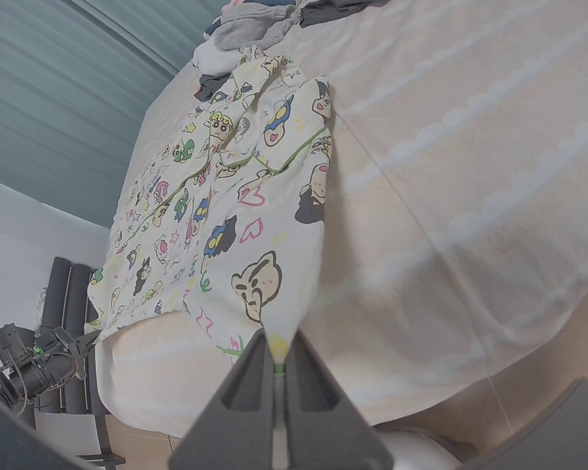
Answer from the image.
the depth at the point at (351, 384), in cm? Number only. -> 13.6
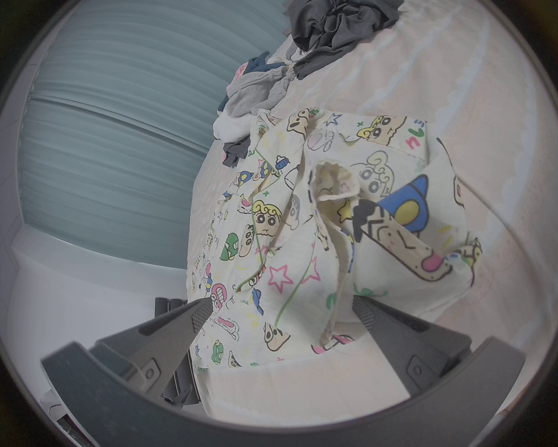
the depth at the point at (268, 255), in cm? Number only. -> 17.4
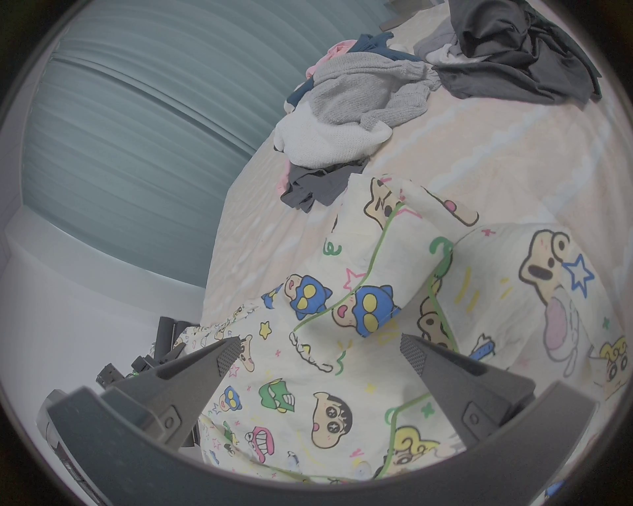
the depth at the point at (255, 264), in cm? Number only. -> 29.6
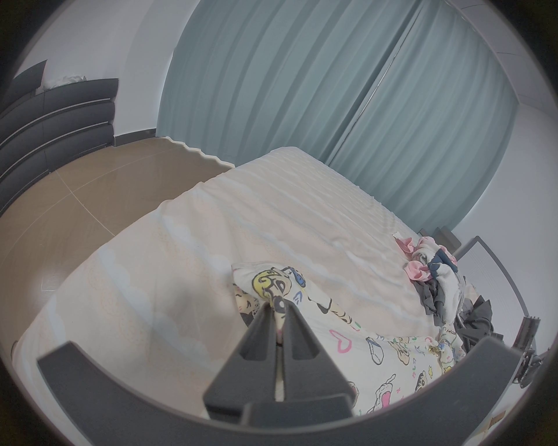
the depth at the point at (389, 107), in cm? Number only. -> 74.3
